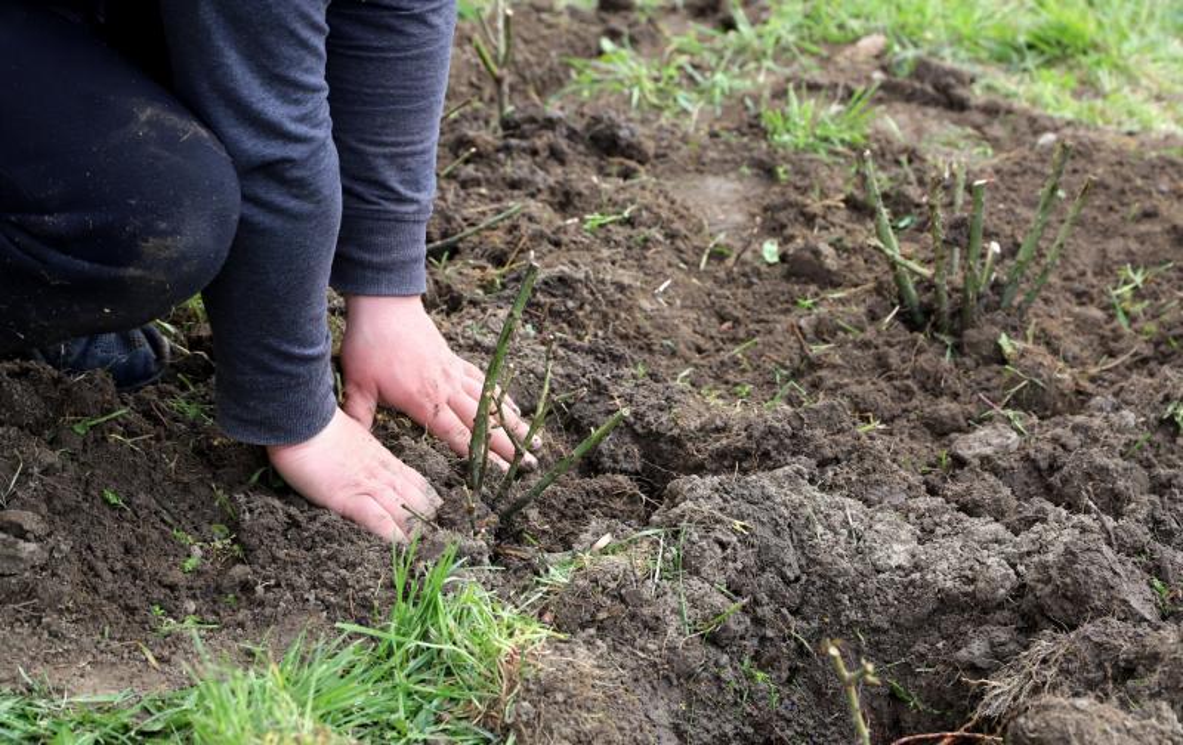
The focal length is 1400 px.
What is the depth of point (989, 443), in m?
2.609
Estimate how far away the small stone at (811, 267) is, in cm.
315.2
